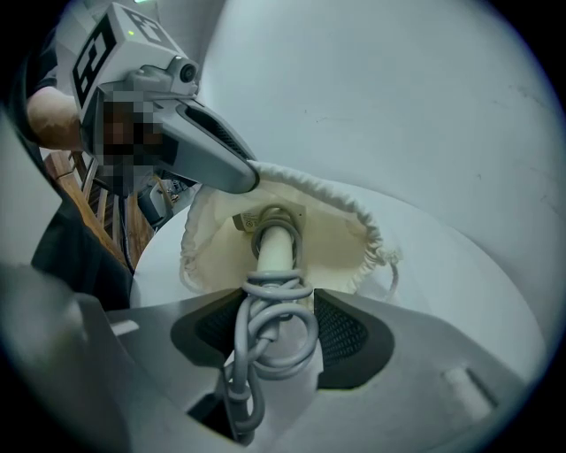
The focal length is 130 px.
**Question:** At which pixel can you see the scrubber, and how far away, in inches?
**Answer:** scrubber not found

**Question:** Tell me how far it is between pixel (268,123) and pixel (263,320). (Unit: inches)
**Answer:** roughly 30.6 inches

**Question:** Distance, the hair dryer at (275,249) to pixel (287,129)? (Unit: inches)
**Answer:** roughly 22.9 inches

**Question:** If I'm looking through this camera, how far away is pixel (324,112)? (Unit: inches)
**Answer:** roughly 13.1 inches

